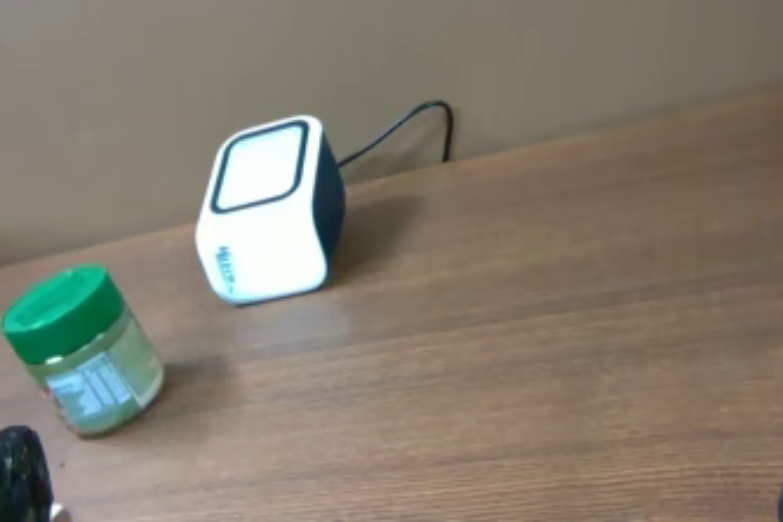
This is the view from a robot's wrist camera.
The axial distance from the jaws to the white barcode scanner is 0.40 m.
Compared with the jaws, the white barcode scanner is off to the left.
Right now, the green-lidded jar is 0.39 m from the gripper tips.
